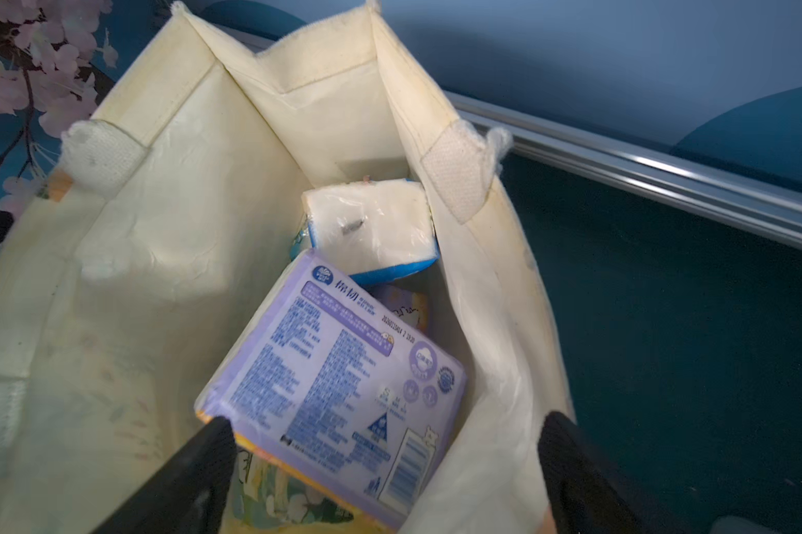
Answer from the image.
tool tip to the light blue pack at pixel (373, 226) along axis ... 141mm.
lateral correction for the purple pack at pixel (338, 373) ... Left.
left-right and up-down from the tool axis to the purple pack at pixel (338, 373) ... 24mm left / 37mm down.
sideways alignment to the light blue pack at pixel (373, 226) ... 8mm left.
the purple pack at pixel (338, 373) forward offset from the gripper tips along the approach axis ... 63mm.
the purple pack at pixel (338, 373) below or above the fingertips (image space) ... Above.
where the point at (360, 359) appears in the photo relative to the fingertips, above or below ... Above.
